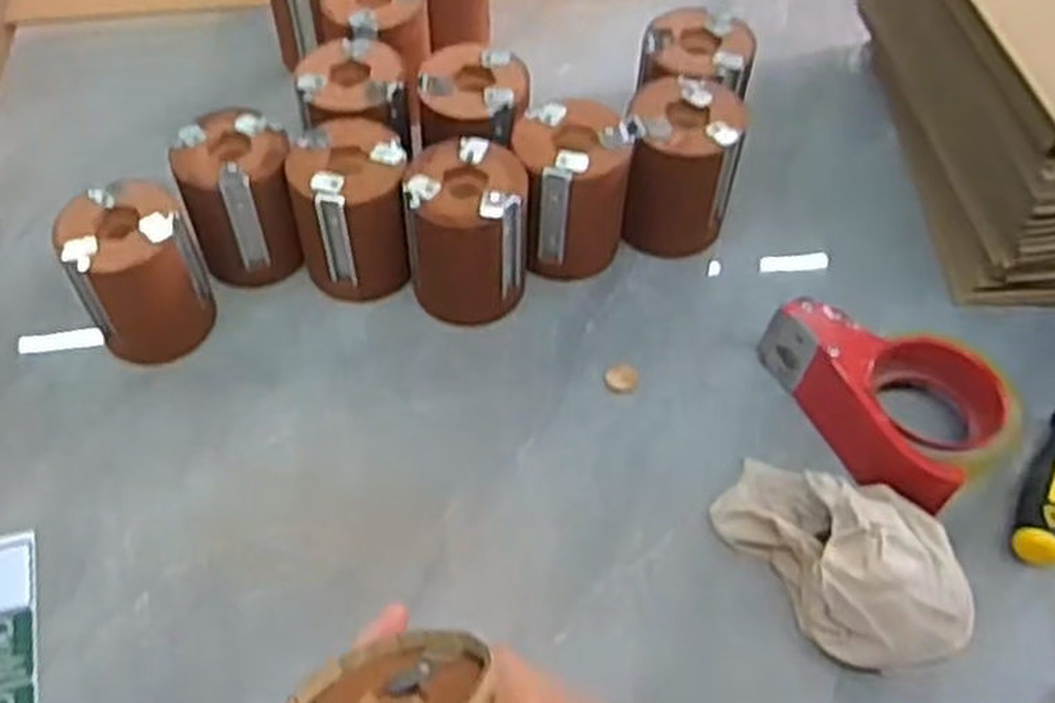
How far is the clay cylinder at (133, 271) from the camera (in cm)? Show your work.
Endpoints: (93, 188), (178, 359)
Actual size ≈ 12.7 cm
Apparent size = √((178 - 93)² + (359 - 188)²) = 191 px
Focal length ≈ 980 px
Depth = focal length · actual size / apparent size = 980 · 12.7 / 191 = 65.2 cm
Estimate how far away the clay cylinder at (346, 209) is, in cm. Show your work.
Endpoints: (345, 118), (348, 301)
Actual size ≈ 12.7 cm
Apparent size = √((348 - 345)² + (301 - 118)²) = 183 px
Depth = focal length · actual size / apparent size = 980 · 12.7 / 183 = 68.0 cm
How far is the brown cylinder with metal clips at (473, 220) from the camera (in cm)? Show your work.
Endpoints: (466, 137), (466, 325)
Actual size ≈ 12.7 cm
Apparent size = 325 - 137 = 188 px
Depth = focal length · actual size / apparent size = 980 · 12.7 / 188 = 66.2 cm
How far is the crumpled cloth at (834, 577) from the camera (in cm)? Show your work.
Endpoints: (748, 458), (948, 657)
Actual size ≈ 16.0 cm
Apparent size = √((948 - 748)² + (657 - 458)²) = 282 px
Depth = focal length · actual size / apparent size = 980 · 16.0 / 282 = 55.6 cm
